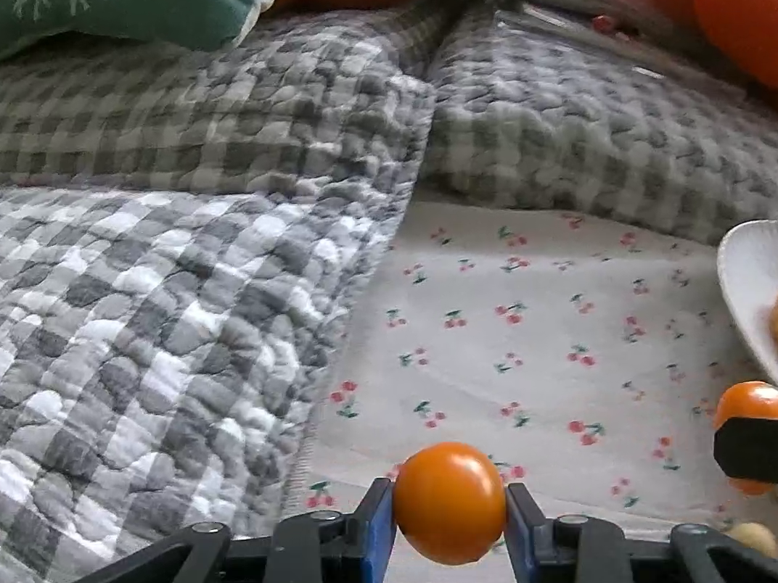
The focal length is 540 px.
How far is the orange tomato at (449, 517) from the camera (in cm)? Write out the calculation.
True size: about 3.4 cm
Opposite edges: (446, 441), (451, 565)
Size in the image = sqrt((451 - 446)^2 + (565 - 441)^2) = 124 px
Depth = focal length * true size / size in the image = 540 * 3.4 / 124 = 14.8 cm
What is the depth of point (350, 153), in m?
0.281
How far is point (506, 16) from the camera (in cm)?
37.3
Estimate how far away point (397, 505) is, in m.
0.144
